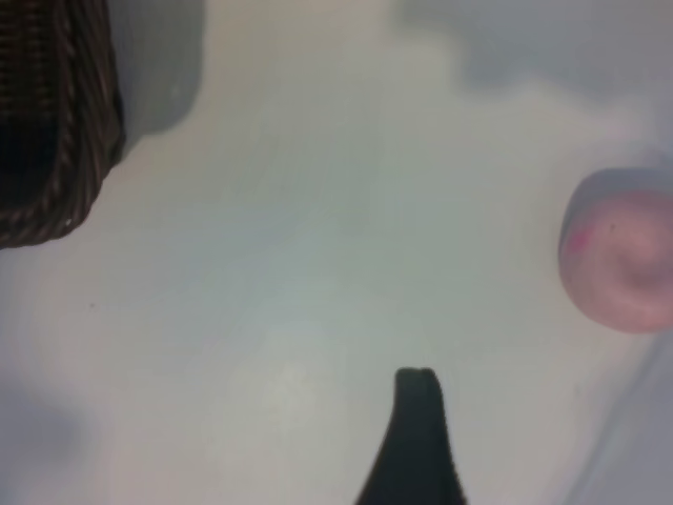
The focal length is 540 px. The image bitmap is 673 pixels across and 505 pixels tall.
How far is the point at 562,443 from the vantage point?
0.744 feet

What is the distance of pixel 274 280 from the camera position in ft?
0.76

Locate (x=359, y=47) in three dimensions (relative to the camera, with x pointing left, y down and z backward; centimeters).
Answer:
(-0.8, -8.1, -22.6)

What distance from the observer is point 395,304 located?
0.23 metres

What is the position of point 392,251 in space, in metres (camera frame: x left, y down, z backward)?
(-0.022, 0.005, -0.228)

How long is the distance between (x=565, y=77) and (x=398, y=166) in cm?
7.6

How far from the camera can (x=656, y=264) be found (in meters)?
0.20

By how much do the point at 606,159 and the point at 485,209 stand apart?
52mm

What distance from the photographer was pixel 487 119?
22.4cm

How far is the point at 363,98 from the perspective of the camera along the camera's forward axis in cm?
22.7

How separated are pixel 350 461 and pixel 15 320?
16.0 cm

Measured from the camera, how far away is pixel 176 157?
233mm

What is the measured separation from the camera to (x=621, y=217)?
0.662 ft

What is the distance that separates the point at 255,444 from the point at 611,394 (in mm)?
151

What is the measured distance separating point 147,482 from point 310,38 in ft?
0.67

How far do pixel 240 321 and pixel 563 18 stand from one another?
18.4cm

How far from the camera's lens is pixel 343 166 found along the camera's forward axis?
22.8 cm

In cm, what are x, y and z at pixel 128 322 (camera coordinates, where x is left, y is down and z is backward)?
(9.3, 3.6, -23.8)
